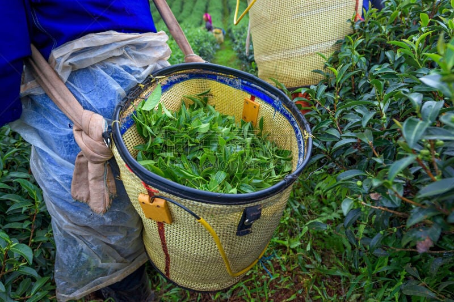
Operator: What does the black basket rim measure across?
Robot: 36.0 cm
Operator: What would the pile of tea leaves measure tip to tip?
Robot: 37.6 cm
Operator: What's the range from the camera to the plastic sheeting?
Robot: 94.4 cm
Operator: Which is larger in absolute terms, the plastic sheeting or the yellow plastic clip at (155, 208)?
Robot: the plastic sheeting
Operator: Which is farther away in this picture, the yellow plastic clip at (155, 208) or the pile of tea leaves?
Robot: the pile of tea leaves
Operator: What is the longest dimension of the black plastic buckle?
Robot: 7.1 cm
